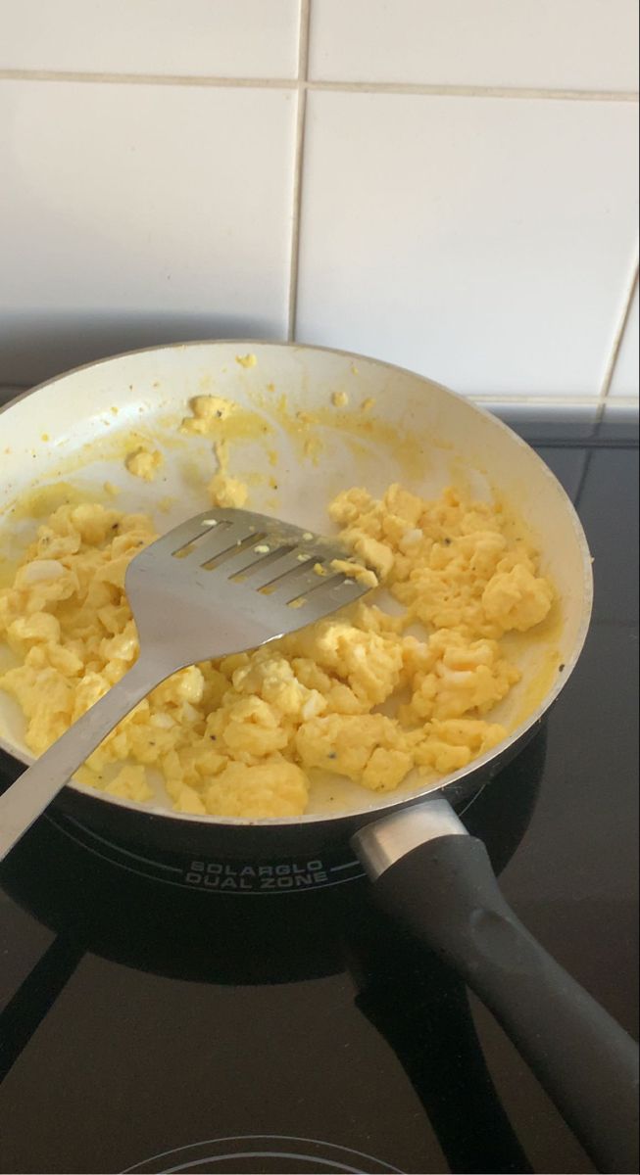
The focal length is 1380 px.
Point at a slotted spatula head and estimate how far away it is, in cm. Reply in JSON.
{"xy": [232, 584], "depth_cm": 55.0}
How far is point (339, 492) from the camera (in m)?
0.627
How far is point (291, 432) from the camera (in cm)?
63.7
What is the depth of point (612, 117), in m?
0.566
